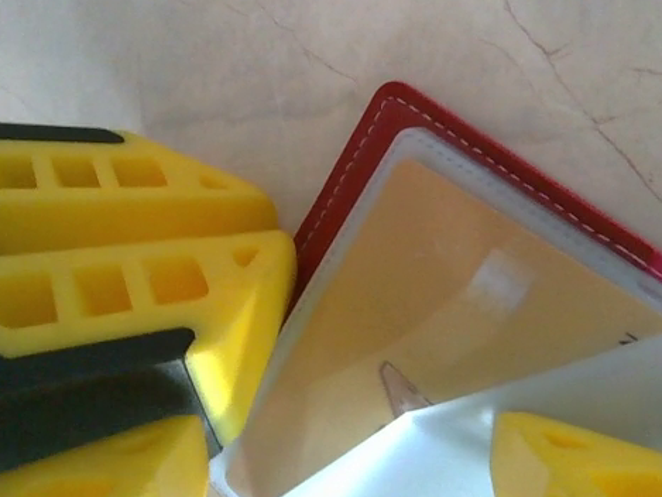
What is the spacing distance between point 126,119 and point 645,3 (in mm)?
128

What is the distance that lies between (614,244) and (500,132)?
0.03 m

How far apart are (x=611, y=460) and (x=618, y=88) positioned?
0.06m

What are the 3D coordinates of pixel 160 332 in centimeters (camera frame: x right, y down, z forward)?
(-2.6, 1.3, 8.5)

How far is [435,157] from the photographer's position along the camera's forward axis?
105 mm

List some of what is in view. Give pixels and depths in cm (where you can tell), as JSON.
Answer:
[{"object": "gold card", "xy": [459, 304], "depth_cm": 10.2}, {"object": "card holder", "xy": [383, 154], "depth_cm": 11.3}, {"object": "loose clear pocket sheet", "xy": [459, 487]}]

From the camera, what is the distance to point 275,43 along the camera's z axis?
12.6 centimetres

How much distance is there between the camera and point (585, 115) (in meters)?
0.09

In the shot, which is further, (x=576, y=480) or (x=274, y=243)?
(x=274, y=243)

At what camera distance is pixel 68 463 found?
0.07 meters

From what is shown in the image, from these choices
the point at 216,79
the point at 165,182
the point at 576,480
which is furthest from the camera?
the point at 216,79

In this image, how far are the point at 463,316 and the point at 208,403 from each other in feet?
0.15

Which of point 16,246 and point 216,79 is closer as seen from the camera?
point 16,246

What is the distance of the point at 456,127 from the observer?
0.10 metres

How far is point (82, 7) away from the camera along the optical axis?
16.1 centimetres

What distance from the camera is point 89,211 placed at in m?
0.10

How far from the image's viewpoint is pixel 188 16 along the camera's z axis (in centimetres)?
13.9

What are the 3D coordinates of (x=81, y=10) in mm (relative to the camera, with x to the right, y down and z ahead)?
(-74, -70, 162)
